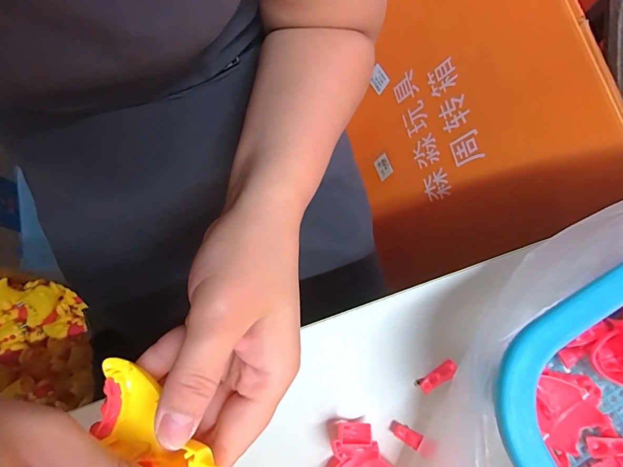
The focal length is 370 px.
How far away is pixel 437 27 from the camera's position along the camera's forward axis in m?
0.690

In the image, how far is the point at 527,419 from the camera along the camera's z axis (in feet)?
0.558

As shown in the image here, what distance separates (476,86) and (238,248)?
615 mm

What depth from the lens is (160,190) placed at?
347 millimetres

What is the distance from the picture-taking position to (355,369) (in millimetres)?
265

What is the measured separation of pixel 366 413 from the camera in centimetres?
25.4

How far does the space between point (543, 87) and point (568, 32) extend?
73mm

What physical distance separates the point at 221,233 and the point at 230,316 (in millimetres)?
39

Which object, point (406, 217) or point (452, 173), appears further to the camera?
point (406, 217)

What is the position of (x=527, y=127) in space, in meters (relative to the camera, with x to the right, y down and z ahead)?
(0.342, -0.169, 0.586)

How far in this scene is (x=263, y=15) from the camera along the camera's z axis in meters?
0.296

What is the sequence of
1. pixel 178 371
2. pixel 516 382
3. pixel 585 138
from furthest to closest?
pixel 585 138 > pixel 516 382 > pixel 178 371

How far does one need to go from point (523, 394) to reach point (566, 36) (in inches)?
21.88

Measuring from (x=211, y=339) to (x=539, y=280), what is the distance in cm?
21.2

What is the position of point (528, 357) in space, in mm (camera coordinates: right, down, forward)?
(105, 60, 178)

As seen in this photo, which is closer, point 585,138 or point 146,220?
point 146,220

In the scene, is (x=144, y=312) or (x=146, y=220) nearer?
(x=146, y=220)

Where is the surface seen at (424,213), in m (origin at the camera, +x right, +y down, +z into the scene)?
(0.224, -0.040, 0.732)

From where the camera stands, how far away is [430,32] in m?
0.702

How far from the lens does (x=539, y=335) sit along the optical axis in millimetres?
183

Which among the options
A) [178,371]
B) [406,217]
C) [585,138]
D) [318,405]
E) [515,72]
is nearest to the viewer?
[178,371]

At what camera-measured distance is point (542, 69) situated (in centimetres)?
55.2

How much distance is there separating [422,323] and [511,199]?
17.29 inches
